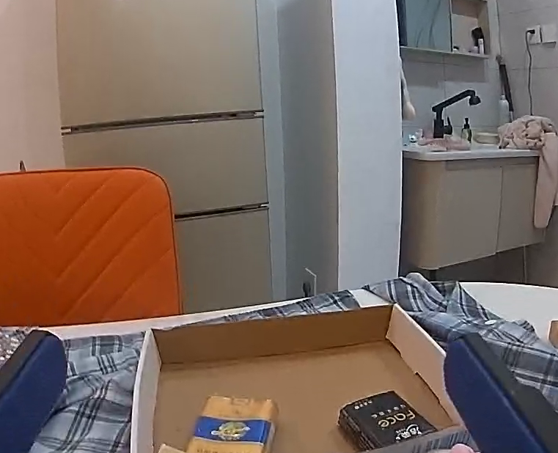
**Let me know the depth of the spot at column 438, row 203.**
About 149.0 cm

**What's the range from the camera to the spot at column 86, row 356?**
About 42.0 cm

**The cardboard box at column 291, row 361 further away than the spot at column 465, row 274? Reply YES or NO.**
NO

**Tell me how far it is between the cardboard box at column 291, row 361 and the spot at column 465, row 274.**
About 202.3 cm

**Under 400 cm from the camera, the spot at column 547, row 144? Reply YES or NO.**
YES

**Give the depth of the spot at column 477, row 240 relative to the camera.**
About 161.6 cm

